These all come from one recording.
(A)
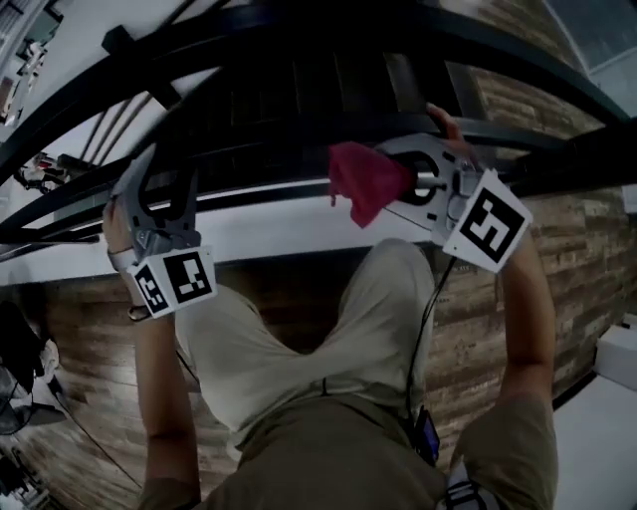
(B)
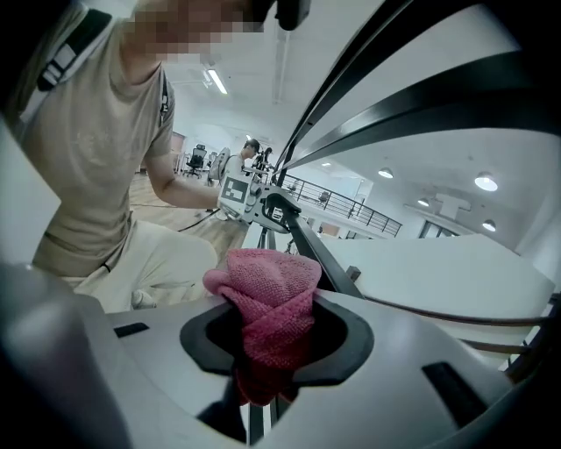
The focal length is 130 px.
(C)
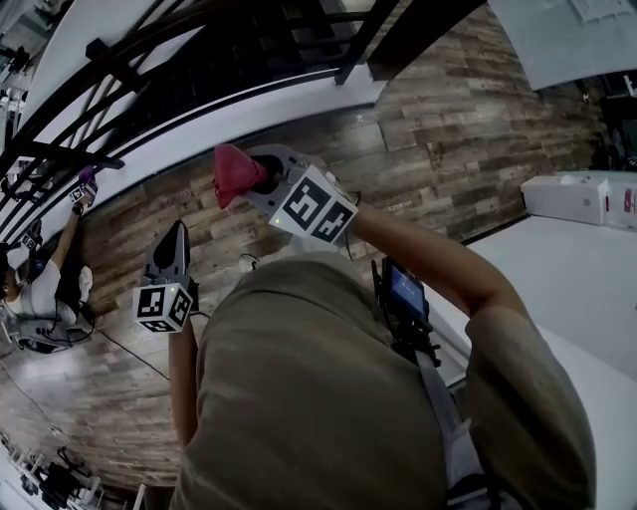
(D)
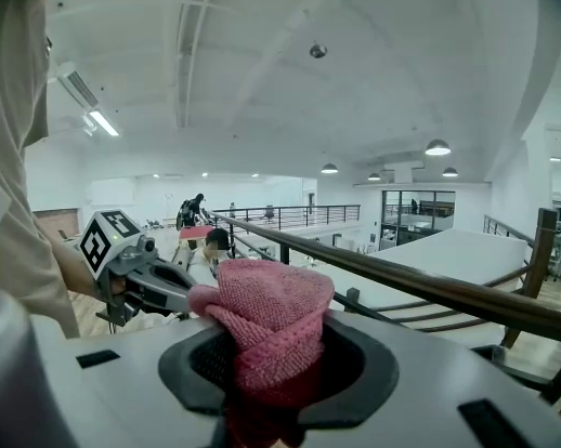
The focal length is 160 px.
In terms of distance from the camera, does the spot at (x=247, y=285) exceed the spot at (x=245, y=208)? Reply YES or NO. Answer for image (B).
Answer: NO.
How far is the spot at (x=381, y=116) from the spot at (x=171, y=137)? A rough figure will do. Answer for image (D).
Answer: 548 cm.
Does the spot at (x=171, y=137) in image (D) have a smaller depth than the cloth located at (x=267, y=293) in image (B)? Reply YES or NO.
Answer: NO.
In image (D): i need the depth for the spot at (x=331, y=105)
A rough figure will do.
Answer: 328 cm.
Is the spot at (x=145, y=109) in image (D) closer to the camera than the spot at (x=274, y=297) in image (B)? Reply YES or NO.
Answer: NO.
